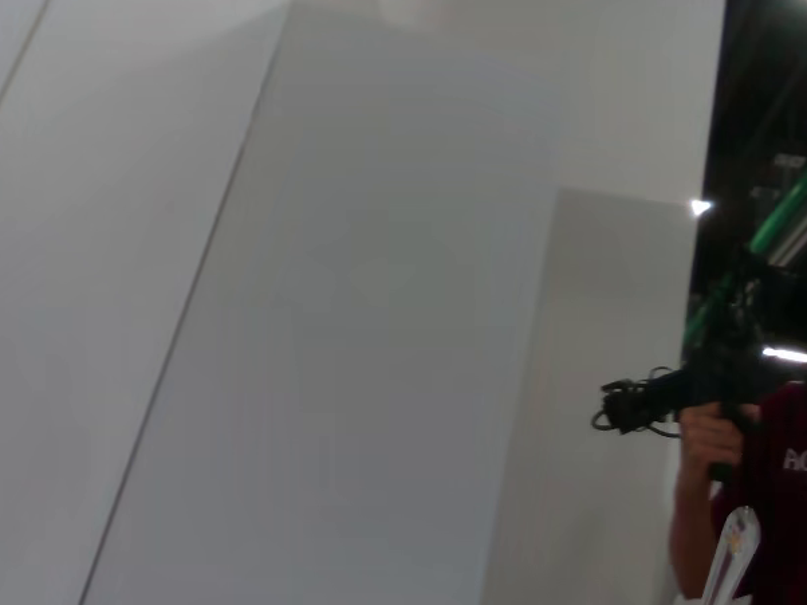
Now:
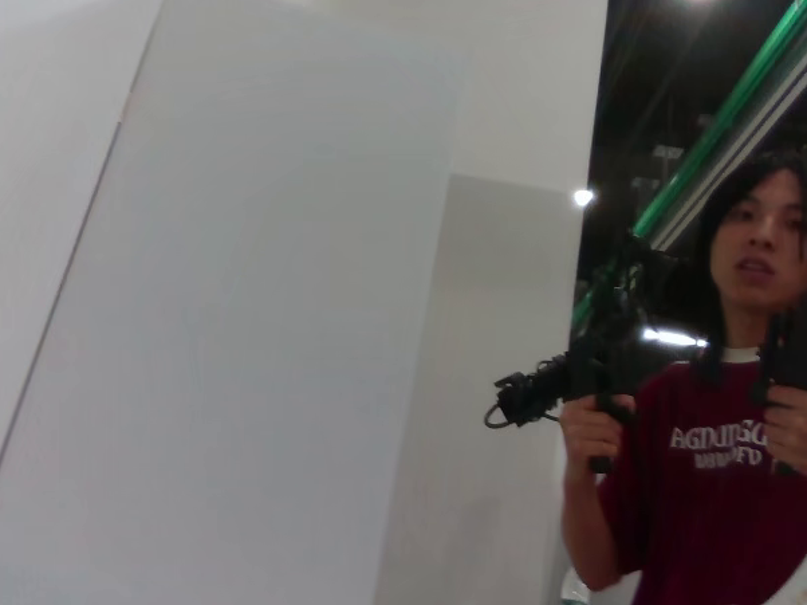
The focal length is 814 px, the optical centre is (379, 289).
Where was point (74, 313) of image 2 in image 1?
[201, 319]
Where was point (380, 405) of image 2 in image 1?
[486, 414]
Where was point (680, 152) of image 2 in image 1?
[802, 160]
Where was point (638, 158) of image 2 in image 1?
[757, 167]
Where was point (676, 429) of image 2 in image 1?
[790, 451]
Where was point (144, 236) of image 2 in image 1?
[264, 248]
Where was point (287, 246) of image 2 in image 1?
[397, 258]
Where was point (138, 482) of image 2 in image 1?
[258, 478]
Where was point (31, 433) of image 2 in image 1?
[162, 430]
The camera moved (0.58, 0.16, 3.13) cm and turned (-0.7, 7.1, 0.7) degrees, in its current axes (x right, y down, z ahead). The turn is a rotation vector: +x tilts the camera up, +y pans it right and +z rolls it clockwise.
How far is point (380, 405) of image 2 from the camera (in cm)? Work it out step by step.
Same point in image 1: (486, 414)
Lens distortion: small
Without the rotation = (486, 414) rotated by (0.7, -7.1, -0.7) degrees = (386, 402)
Shift in x = 386 - 380 = 6 px, too small to triangulate
Estimated depth ≈ 88.6 cm
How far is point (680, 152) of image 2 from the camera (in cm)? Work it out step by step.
Same point in image 1: (802, 160)
Lens distortion: small
Without the rotation = (802, 160) rotated by (0.7, -7.1, -0.7) degrees = (680, 153)
Shift in y = 153 - 152 = 1 px, too small to triangulate
Estimated depth ≈ 495.6 cm
